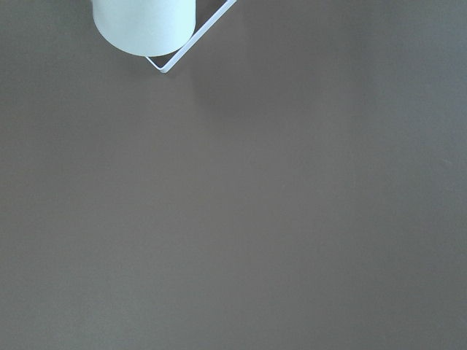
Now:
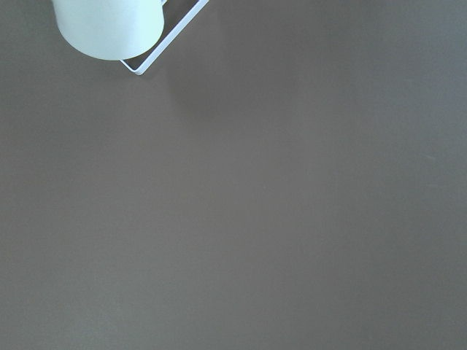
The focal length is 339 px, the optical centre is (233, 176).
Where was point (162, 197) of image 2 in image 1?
[182, 193]
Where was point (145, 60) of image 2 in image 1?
[171, 59]
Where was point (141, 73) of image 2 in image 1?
[166, 71]
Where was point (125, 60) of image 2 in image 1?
[150, 58]
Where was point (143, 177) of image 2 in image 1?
[164, 173]
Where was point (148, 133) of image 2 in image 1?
[171, 130]
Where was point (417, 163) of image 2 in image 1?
[434, 167]
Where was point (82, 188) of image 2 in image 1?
[103, 183]
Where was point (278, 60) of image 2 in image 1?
[300, 62]
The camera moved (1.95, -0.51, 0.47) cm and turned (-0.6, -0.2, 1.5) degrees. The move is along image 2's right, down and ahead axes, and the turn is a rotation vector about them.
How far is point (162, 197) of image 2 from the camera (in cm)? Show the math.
Match in image 1: (182, 193)
Lens distortion: small
Corrected for the turn = (182, 193) rotated by (0.6, 0.2, -1.5) degrees = (184, 191)
Disparity in x = 184 − 162 = 22 px
Pixels from centre = 184 − 233 = -49 px
Depth = (focal length × move right − pixels from centre × move ahead) / disparity = (339 × 1.95 − (-49) × 0.47) / 22 = (661.05 − (-23.03)) / 22 = 684.08 / 22 = 31.1 cm
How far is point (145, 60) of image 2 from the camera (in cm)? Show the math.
Match in image 1: (171, 59)
Lens distortion: small
Corrected for the turn = (171, 59) rotated by (0.6, 0.2, -1.5) degrees = (169, 57)
Disparity in x = 169 − 145 = 24 px
Pixels from centre = 169 − 233 = -64 px
Depth = (focal length × move right − pixels from centre × move ahead) / disparity = (339 × 1.95 − (-64) × 0.47) / 24 = (661.05 − (-30.08)) / 24 = 691.13 / 24 = 28.8 cm
